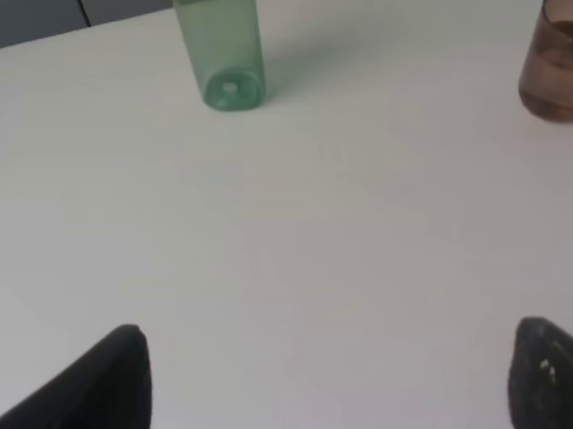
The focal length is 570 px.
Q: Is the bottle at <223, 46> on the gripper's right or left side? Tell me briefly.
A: Left, that's it.
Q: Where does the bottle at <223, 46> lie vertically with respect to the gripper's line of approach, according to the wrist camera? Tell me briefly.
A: Move 12 mm up.
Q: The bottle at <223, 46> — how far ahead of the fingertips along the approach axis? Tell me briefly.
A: About 383 mm along the axis.
